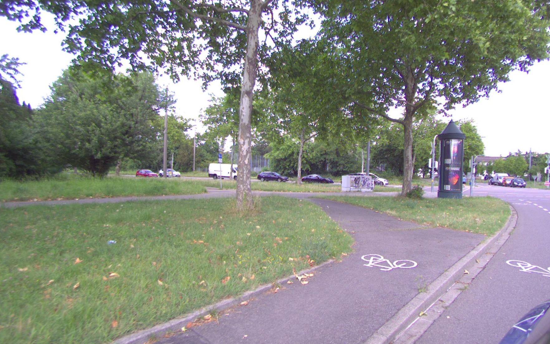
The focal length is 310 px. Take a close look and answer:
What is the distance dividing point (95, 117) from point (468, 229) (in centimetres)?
2112

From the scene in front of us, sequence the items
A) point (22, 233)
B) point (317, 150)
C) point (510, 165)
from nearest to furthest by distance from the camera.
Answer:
point (22, 233) < point (317, 150) < point (510, 165)

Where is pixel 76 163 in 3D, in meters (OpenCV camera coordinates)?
(-13.15, -0.54, 20.45)

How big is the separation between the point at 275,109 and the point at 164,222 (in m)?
8.53

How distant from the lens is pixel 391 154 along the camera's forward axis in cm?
6793

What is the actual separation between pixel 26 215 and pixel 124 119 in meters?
15.5

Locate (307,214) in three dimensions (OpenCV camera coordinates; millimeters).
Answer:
(958, 1228, 9242)

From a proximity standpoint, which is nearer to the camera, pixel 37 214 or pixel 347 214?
pixel 37 214

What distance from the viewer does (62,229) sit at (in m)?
6.05

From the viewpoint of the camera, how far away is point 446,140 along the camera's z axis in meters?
21.4

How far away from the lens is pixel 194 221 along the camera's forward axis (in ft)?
24.1

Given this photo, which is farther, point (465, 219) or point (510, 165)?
point (510, 165)

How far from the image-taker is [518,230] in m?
8.50

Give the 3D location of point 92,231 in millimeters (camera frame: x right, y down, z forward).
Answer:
(-3433, 1073, 5792)

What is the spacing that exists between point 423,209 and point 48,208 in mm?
12582

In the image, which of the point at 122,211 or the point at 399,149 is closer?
the point at 122,211

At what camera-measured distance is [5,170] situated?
16713 millimetres

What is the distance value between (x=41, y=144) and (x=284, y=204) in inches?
721

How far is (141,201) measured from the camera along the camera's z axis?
38.5 feet

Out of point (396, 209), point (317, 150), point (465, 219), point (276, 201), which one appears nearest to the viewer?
point (465, 219)

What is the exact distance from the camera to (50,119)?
22026 mm

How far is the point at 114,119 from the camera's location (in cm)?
2150

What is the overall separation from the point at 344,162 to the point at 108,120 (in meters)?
45.2
